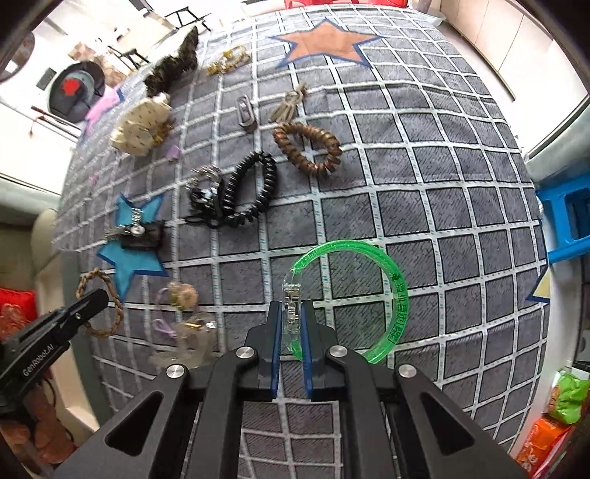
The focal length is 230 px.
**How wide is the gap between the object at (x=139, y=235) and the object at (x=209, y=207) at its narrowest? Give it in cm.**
About 3 centimeters

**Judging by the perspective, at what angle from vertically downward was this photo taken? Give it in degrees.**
About 15°

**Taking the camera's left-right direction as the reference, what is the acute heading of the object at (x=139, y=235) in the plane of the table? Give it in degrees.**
About 6°

